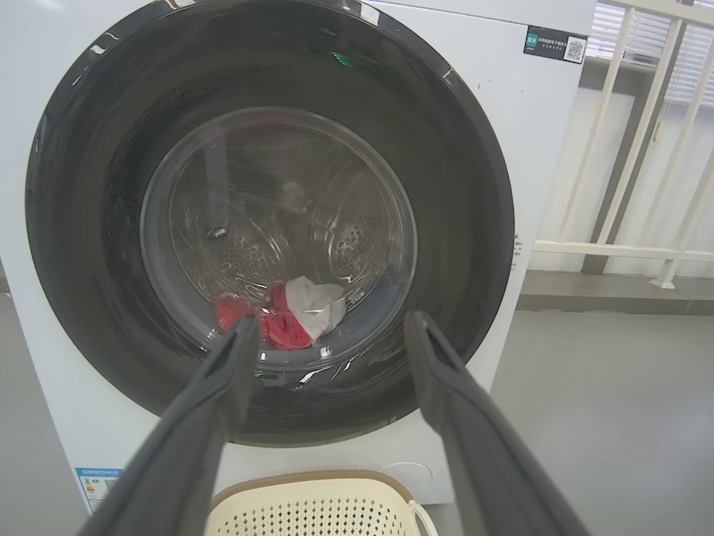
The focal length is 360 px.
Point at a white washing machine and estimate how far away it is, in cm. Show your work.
Location: (230, 146)
Opposite edges: (0, 253), (528, 253)
Size in pixels = 528 − 0 = 528 px
Actual size ≈ 57.7 cm
Distance from the camera = focal length × actual size ÷ size in pixels = 360 × 57.7 ÷ 528 = 39.3 cm
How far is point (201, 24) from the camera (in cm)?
28.5
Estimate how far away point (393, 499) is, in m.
0.493
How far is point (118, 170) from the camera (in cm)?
33.2
